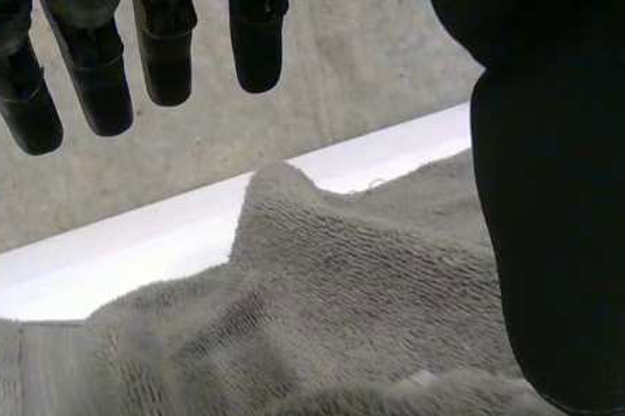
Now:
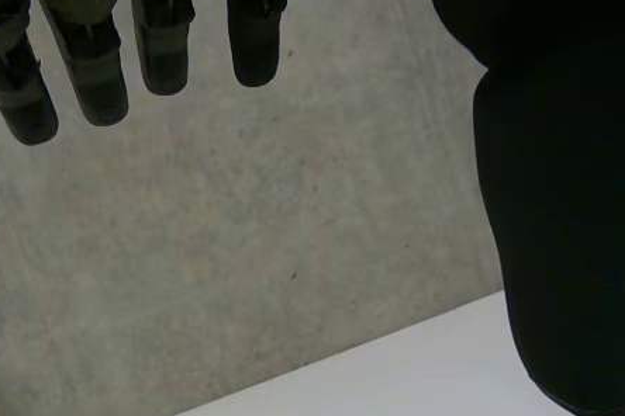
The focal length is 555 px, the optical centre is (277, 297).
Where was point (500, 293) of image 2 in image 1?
[338, 146]
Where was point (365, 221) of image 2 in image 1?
[211, 62]
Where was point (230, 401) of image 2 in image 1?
[75, 232]
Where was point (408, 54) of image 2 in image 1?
out of view
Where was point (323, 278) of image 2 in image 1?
[168, 118]
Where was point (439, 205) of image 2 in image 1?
[283, 54]
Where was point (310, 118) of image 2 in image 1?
out of view
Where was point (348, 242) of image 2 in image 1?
[194, 83]
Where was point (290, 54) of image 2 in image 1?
out of view
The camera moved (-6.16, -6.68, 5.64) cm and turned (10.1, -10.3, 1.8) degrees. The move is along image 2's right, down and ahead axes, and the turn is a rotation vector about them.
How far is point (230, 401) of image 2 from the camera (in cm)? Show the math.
Same point in image 1: (75, 232)
Lens distortion: small
Corrected for the turn = (75, 232) rotated by (-10.1, 10.3, -1.8) degrees = (183, 336)
Parallax in y = 336 − 401 = -65 px
Pixels from centre = 336 − 297 = 39 px
Depth = (focal length × move down − pixels from centre × move ahead) ÷ parallax = (555 × (-6.68) − 39 × 5.64) ÷ (-65) = (-3707.4 − 219.96) ÷ (-65) = -3927.36 ÷ (-65) = 60.4 cm
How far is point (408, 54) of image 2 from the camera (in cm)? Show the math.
Same point in image 1: out of view, so can't triangulate
Depth ≈ 57.7 cm
